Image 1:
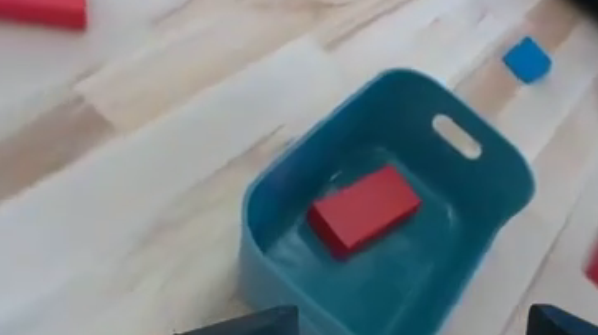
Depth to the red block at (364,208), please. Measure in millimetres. 290 millimeters.
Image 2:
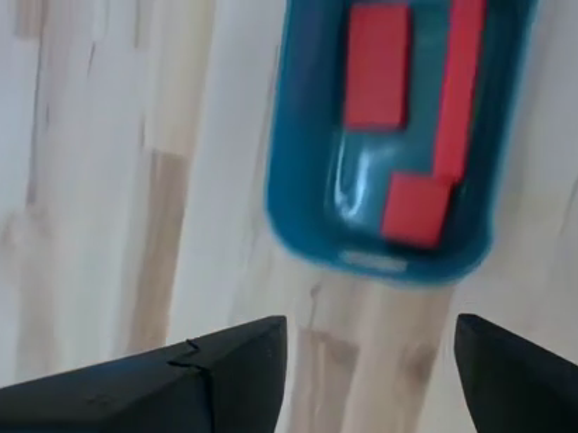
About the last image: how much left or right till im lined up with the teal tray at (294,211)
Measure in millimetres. 28 millimeters to the left.
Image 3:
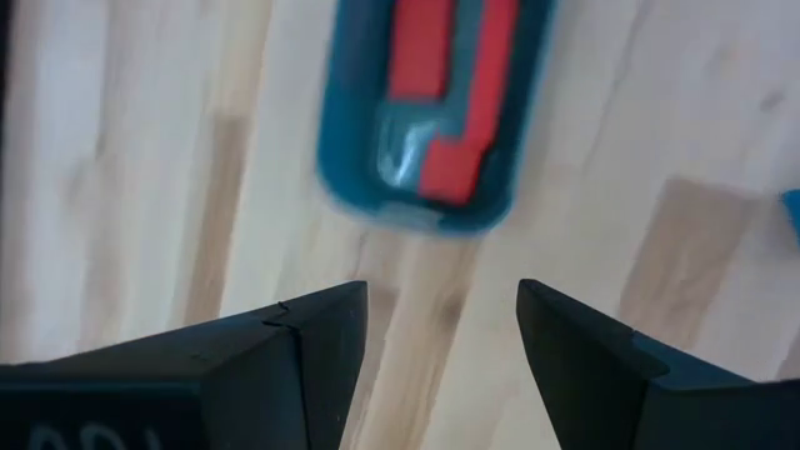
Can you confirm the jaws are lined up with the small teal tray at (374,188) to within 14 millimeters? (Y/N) N.
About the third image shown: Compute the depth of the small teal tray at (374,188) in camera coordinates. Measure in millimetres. 247 millimeters.
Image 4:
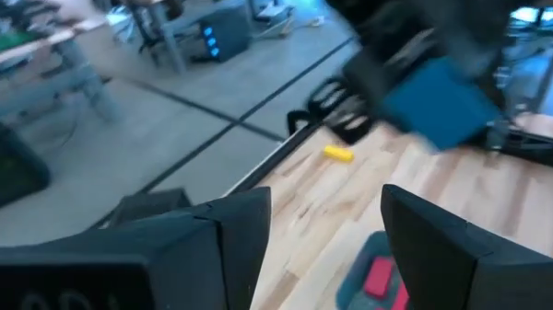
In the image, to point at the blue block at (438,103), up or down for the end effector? Up.
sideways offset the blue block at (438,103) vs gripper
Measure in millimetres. 54 millimeters to the right.
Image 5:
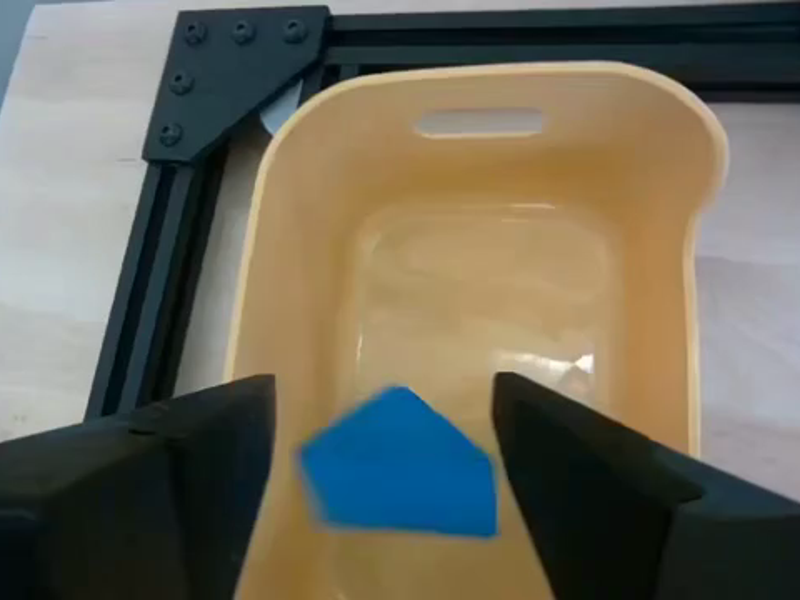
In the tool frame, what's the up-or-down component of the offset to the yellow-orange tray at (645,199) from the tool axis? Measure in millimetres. 33 millimeters up.
